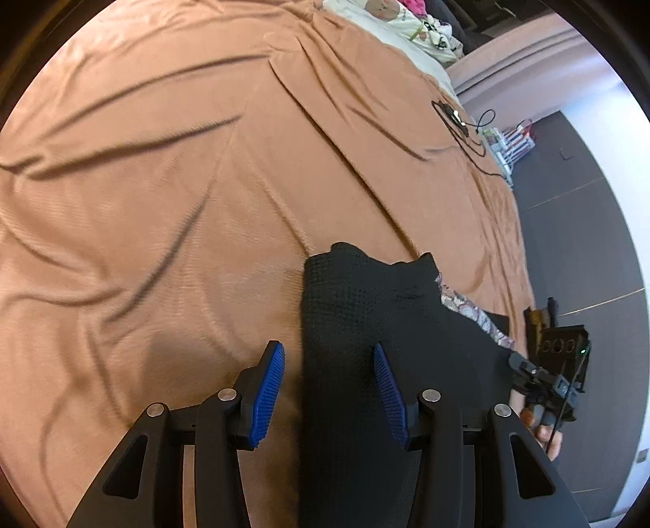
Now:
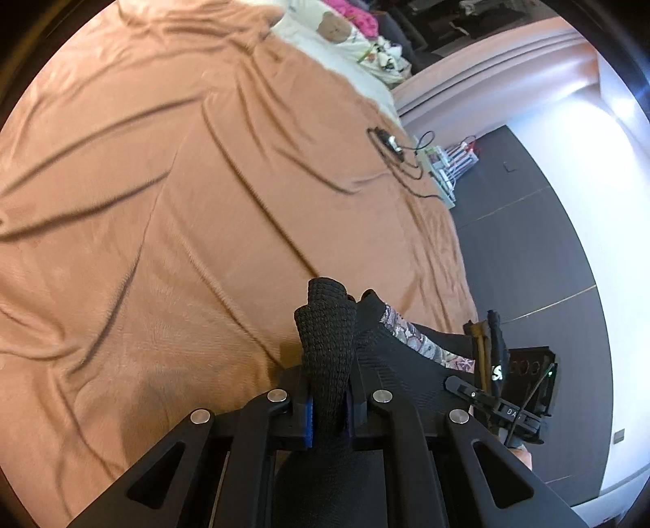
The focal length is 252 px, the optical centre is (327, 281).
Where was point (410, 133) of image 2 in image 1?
[468, 111]
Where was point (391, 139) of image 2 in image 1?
[455, 113]
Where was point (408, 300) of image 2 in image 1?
[480, 276]
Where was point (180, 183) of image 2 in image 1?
[255, 126]
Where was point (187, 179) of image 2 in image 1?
[262, 123]
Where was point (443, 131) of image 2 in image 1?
[501, 112]
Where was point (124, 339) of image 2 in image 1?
[183, 281]
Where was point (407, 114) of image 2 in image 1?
[463, 94]
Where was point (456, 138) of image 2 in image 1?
[512, 121]
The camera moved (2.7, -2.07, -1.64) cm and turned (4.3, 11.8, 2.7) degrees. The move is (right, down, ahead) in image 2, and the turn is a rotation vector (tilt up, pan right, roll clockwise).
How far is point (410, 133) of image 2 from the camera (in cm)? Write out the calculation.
Match in image 1: (468, 111)
Lens distortion: too large to triangulate
Depth by eye ≈ 132.3 cm
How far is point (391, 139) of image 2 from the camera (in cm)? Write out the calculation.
Match in image 1: (455, 113)
Lens distortion: too large to triangulate
Depth by eye ≈ 50.1 cm
